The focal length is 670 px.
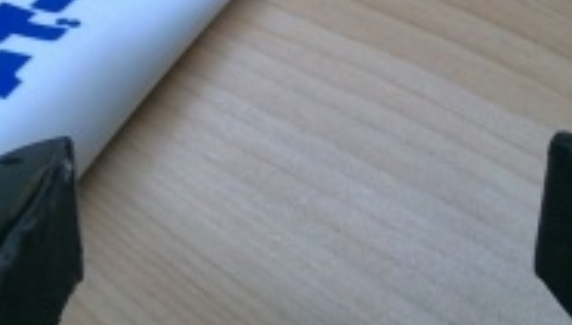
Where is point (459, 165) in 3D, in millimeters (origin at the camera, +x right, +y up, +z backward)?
(39, 0, -154)

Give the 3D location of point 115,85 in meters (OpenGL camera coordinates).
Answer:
(-0.035, 0.016, -0.135)

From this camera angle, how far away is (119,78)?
0.443ft

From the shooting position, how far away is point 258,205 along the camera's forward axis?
14.7cm

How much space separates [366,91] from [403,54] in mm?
15

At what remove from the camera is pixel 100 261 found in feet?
0.454

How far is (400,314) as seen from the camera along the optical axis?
138 millimetres

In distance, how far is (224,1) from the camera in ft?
0.524

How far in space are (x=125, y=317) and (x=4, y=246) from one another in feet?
0.226

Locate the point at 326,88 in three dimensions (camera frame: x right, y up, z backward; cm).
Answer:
(0.9, 1.8, -16.1)

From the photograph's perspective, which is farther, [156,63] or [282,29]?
[282,29]

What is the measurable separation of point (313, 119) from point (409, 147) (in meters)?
0.023

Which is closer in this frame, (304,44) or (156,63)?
(156,63)

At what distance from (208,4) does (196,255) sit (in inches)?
2.26

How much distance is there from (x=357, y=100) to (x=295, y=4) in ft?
0.105

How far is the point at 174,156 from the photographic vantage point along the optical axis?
5.93 inches

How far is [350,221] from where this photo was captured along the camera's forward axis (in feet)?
0.480

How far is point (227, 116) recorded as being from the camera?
0.512ft

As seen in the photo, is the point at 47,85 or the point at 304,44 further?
the point at 304,44

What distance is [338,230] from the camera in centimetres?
14.5

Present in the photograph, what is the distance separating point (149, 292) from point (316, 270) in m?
0.034
